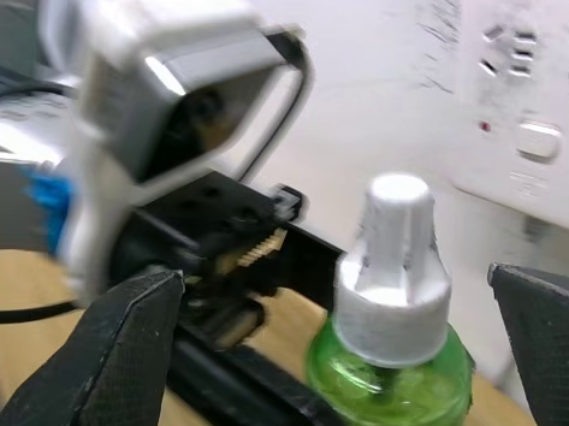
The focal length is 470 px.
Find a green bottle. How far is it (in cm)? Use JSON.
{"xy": [387, 361], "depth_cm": 10.8}
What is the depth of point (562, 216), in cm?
20.0
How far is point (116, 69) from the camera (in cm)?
10.9
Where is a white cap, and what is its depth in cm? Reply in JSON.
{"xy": [392, 282], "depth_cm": 10.3}
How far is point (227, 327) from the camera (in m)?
0.152
